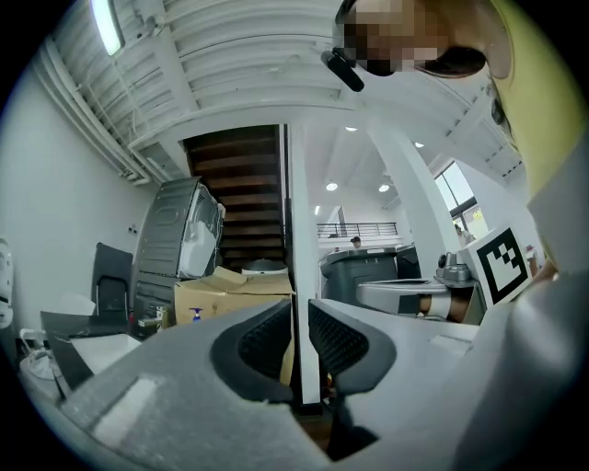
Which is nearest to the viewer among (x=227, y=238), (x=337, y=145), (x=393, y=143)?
(x=393, y=143)

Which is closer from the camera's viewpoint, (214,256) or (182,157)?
(214,256)

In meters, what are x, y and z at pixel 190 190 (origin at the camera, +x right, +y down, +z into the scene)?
(-0.883, -0.352, 0.956)

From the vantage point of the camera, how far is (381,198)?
6.802m

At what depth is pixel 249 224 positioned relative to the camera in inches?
87.49

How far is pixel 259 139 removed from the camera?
142.5 cm

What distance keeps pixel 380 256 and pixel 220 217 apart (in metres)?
1.517

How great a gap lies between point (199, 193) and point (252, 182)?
84.8 centimetres

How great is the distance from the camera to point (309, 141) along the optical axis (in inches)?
163.03

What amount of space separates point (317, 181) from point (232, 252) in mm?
4759

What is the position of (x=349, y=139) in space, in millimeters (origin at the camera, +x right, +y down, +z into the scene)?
(1777, -3218, 4057)

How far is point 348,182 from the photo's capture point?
6.094 m

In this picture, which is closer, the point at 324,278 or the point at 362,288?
the point at 362,288

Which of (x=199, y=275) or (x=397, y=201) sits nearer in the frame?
(x=199, y=275)

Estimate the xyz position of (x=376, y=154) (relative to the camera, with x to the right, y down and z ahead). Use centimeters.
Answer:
(308.1, -307.6, 452.3)

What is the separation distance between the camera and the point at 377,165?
5.035 m

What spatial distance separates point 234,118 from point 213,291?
1555 mm

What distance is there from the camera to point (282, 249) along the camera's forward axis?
2.575m

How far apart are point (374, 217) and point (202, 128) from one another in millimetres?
7634

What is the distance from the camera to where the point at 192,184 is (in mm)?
976

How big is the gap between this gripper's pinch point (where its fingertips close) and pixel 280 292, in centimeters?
42.0

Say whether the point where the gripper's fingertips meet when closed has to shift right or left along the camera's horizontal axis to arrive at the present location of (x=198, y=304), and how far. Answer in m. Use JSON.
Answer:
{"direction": "left", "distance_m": 0.404}

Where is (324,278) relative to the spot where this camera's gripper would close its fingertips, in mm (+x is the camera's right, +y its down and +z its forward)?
(195, 281, 886)

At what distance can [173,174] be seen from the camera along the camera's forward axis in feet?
5.687

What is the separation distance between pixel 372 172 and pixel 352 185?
112.7 centimetres

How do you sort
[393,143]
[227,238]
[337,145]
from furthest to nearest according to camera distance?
[337,145] > [227,238] > [393,143]

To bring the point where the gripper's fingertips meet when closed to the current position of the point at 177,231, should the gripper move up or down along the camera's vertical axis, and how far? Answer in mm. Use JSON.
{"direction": "up", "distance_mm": 69}
